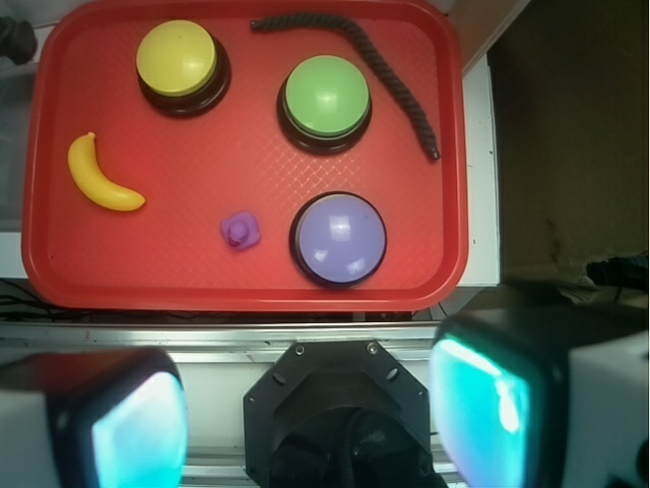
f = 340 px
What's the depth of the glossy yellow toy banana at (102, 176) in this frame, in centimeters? It's about 29.3 centimeters away.
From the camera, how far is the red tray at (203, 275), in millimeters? About 299 millimeters.
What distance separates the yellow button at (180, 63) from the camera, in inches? 11.0 inches or so.
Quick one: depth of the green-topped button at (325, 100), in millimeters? 282 millimeters.
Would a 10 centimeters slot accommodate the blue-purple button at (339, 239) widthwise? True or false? true
